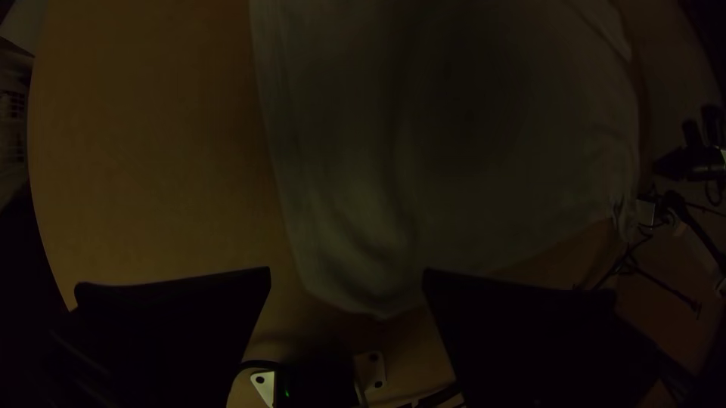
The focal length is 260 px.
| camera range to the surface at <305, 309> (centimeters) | 18 |
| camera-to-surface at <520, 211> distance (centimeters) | 20 |
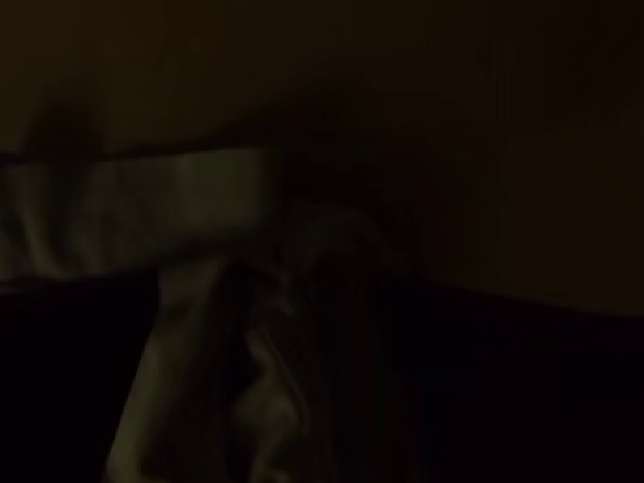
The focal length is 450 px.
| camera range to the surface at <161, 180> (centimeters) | 15 |
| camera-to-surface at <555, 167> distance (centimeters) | 16 |
